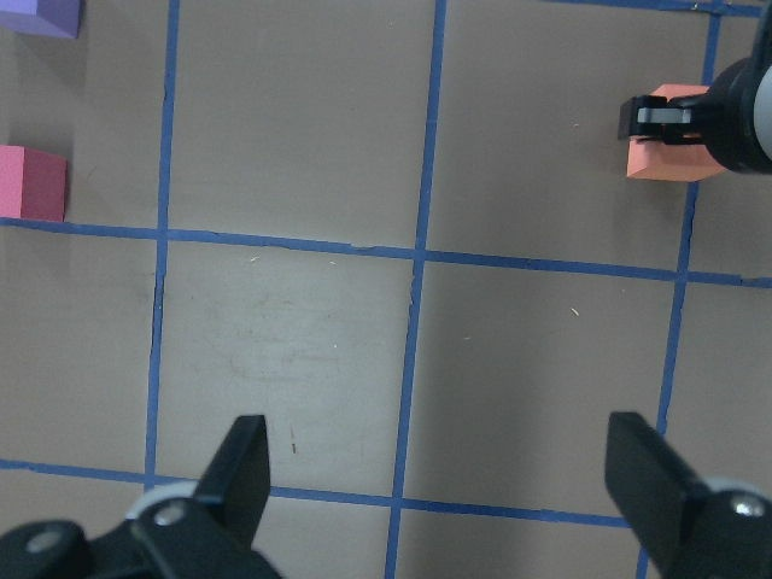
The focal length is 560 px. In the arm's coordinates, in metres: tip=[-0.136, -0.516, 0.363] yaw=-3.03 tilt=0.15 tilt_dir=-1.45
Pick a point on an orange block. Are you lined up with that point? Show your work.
Orange block: pixel (653, 159)
Where the gripper would land: (418, 305)
Gap right in the picture ≈ 0.186 m
Gap up in the picture ≈ 0.120 m
Picture right, in the arm's axes = (cos(yaw), sin(yaw)) = (cos(-3.03), sin(-3.03)) = (-0.994, -0.111)
Picture up, in the arm's axes = (-sin(yaw), cos(yaw)) = (0.111, -0.994)
Move = gap right × picture right + gap up × picture up = 0.186 × (-0.994, -0.111) + 0.120 × (0.111, -0.994) = (-0.172, -0.140) m
Target = tip + move = (-0.136, -0.516) + (-0.172, -0.140) = (-0.308, -0.656) m
Length of the move = √((-0.172)² + (-0.140)²) = 0.222 m
Lined up (within 0.02 m)? 0.222 ≥ 0.02, so no
